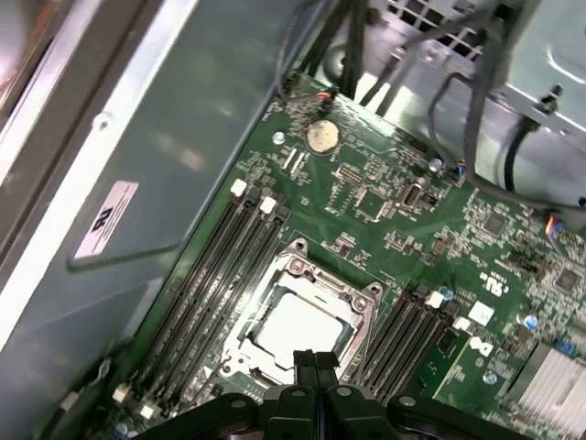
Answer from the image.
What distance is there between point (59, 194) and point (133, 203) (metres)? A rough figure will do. 0.05 meters
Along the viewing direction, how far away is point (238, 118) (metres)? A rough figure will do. 0.20 meters
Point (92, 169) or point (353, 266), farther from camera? point (353, 266)
